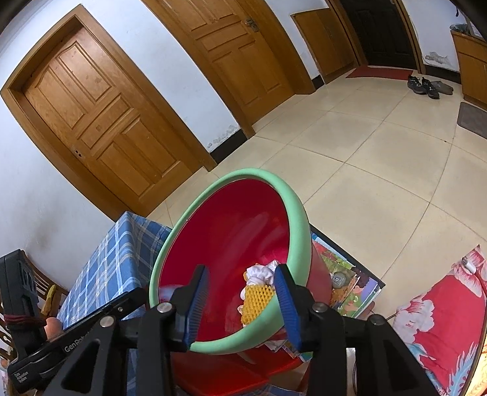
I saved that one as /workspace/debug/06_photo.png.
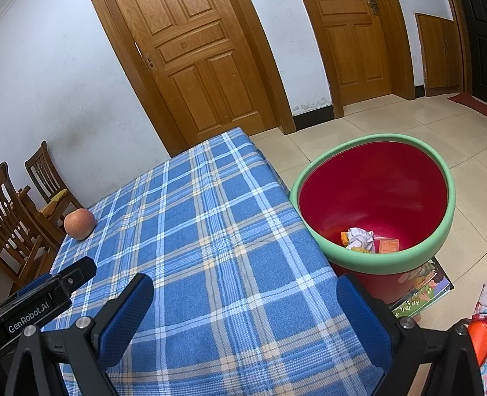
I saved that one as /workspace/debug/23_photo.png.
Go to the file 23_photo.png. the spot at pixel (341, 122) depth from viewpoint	1.569 m
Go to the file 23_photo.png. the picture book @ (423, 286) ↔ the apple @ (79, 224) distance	0.740 m
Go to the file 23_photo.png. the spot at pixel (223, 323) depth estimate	0.176 m
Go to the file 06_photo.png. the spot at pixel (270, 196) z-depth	0.275 m
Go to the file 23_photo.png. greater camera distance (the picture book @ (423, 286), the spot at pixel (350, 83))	the spot at pixel (350, 83)
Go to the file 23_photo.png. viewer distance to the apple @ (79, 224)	0.382 m
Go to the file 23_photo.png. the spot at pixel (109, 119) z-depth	1.397 m
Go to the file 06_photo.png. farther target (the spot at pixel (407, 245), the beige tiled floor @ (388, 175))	the beige tiled floor @ (388, 175)
